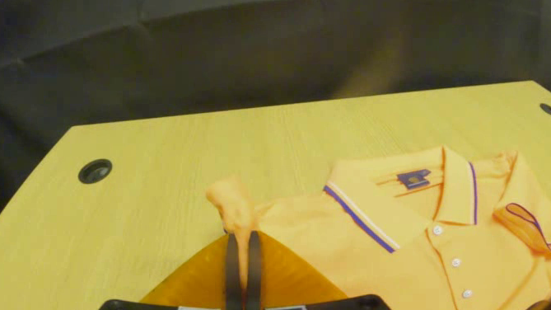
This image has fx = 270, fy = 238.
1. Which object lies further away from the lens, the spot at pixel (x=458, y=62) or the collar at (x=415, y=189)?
The spot at pixel (x=458, y=62), I'd say.
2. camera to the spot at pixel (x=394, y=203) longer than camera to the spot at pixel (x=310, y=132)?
No.
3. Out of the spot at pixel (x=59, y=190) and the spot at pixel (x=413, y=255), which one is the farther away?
Farther: the spot at pixel (x=59, y=190)
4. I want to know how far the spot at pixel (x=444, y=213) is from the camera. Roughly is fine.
Roughly 22 cm.
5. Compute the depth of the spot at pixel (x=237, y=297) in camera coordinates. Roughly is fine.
It's 9 cm away.
